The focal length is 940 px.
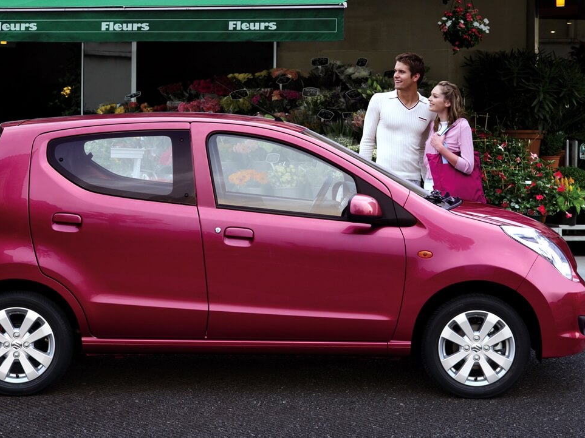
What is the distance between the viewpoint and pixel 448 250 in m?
5.38

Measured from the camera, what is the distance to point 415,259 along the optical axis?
538 cm

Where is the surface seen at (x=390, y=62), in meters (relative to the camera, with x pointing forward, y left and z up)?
(13.02, -1.36, 2.18)

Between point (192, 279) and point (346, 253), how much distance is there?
903 millimetres

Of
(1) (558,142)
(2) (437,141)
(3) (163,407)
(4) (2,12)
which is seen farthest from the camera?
(1) (558,142)

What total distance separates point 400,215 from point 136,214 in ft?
5.00

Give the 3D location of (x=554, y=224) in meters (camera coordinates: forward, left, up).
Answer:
(10.98, -3.05, -0.06)

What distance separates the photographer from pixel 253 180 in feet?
18.0

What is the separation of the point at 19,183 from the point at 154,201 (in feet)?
2.62

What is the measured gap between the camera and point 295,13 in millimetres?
9358

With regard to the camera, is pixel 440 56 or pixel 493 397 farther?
pixel 440 56

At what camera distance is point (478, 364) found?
5.47 metres

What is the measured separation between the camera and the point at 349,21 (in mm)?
13033

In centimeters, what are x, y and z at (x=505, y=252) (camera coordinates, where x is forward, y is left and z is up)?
(540, -122, -19)

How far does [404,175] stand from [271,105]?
4.47 m

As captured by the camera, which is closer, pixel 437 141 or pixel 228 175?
pixel 228 175

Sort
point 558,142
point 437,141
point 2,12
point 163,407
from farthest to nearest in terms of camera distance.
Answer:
point 558,142 → point 2,12 → point 437,141 → point 163,407

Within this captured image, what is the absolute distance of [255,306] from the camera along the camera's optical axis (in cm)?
542

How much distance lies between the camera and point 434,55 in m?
13.0

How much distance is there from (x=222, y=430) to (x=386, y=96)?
345 centimetres

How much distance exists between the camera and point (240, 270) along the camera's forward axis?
5.38m

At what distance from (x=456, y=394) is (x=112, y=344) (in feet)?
6.69

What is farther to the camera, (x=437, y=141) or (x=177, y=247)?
(x=437, y=141)
